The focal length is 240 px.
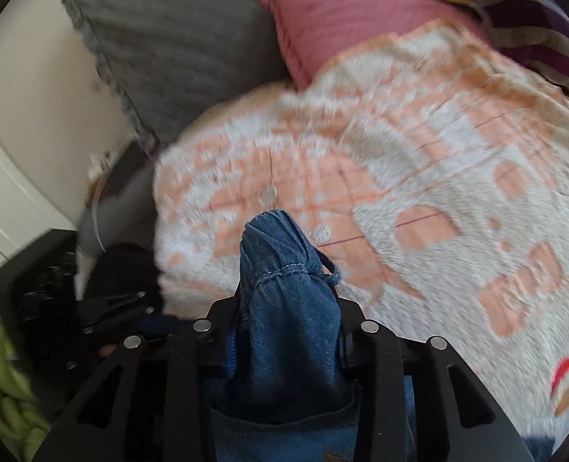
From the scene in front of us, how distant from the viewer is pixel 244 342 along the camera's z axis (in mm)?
86

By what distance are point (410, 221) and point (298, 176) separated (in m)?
0.124

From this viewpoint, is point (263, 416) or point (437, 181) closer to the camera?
point (263, 416)

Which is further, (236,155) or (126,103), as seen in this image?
(126,103)

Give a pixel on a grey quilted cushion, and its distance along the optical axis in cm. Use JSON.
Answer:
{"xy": [177, 51], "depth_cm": 35.9}

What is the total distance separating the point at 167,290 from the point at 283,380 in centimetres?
18.6

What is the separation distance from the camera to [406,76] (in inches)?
10.85

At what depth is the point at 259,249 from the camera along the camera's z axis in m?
0.099

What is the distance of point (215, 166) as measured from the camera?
0.299 meters

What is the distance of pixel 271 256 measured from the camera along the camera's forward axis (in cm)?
9.5

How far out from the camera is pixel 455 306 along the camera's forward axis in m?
0.132

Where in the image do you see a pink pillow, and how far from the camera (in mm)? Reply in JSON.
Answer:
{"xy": [341, 28], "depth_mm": 282}

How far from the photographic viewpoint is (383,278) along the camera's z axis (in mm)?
167

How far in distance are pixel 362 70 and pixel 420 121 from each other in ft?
0.401

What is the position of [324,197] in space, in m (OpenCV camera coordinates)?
(0.038, -0.033, 0.223)

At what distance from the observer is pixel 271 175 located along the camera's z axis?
259 millimetres

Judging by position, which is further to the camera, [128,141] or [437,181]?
[128,141]

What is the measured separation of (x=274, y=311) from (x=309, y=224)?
0.134 metres

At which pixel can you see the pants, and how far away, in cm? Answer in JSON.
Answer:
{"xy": [283, 272], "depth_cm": 8.9}

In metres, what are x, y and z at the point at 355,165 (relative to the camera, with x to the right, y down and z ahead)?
(0.078, -0.071, 0.241)
